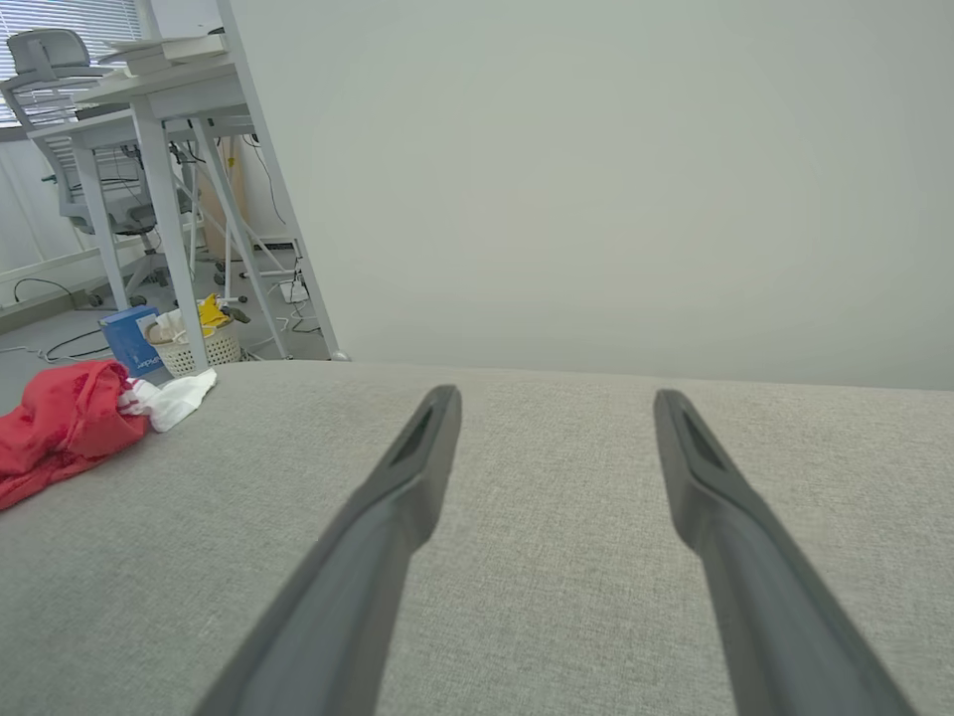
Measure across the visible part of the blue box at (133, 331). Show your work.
Actual size ≈ 21.6 cm
Edges: (125, 310), (149, 371)
Apparent size = sqrt((149 - 125)^2 + (371 - 310)^2) = 66 px
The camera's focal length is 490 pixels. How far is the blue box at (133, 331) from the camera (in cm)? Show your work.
Distance from the camera = focal length * actual size / apparent size = 490 * 21.6 / 66 = 160.4 cm
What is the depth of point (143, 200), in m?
2.23
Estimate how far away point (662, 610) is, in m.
0.24
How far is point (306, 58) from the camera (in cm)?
66.7
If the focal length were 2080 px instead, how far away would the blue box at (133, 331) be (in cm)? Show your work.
Distance from the camera = focal length * actual size / apparent size = 2080 * 21.6 / 66 = 680.7 cm
